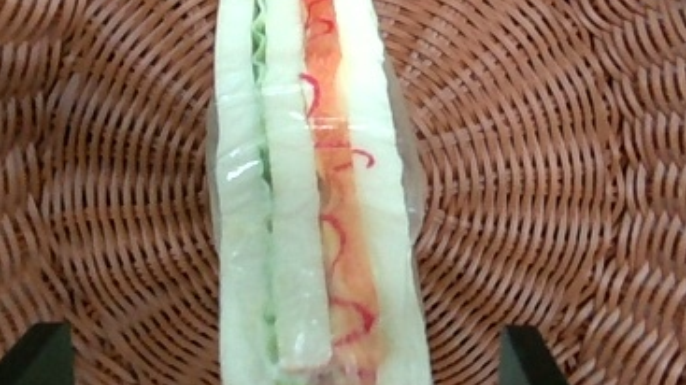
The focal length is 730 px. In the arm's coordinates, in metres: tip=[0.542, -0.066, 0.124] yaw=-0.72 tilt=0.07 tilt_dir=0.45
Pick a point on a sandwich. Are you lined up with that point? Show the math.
Sandwich: at (313, 208)
Where the gripper would land: (291, 335)
Offset right in the picture ≈ 0.005 m
Offset up in the picture ≈ 0.027 m
Picture right, in the arm's axes = (cos(yaw), sin(yaw)) = (cos(-0.72), sin(-0.72)) = (0.752, -0.659)
Picture up, in the arm's axes = (-sin(yaw), cos(yaw)) = (0.659, 0.752)
Move = offset right × picture right + offset up × picture up = 0.005 × (0.752, -0.659) + 0.027 × (0.659, 0.752) = (0.022, 0.017) m
Goal = tip + move = (0.542, -0.066) + (0.022, 0.017) = (0.564, -0.049) m
Distance to move = √(0.022² + 0.017²) = 0.028 m
Lined up (within 0.02 m)? 0.028 ≥ 0.02, so no
